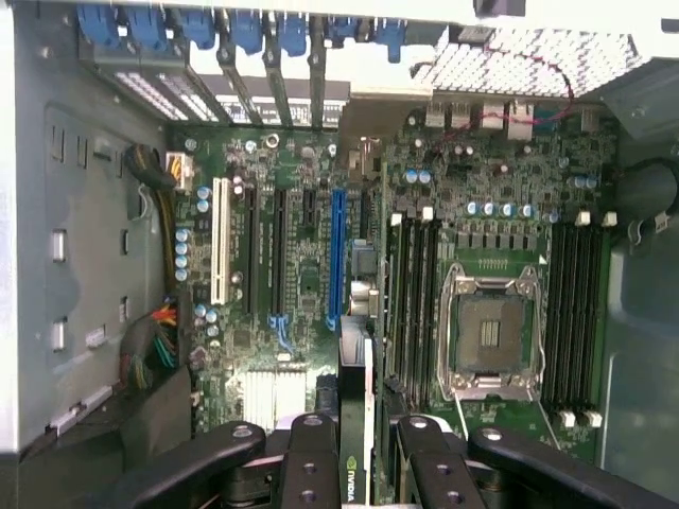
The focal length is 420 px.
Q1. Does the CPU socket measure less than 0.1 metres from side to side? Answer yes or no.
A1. Yes.

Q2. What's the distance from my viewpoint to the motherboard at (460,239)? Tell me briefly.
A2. Its depth is about 0.296 metres.

